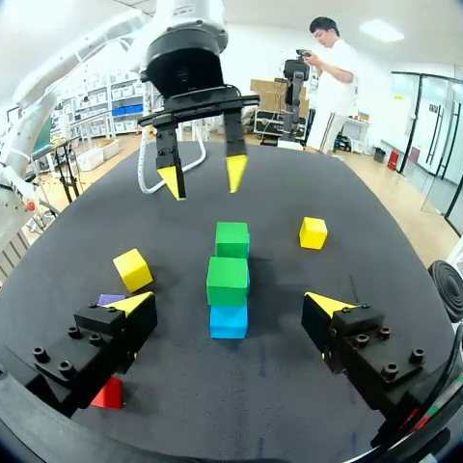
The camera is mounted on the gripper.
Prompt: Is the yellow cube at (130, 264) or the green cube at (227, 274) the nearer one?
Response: green cube

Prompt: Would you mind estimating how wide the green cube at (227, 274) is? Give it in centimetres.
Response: 3.0

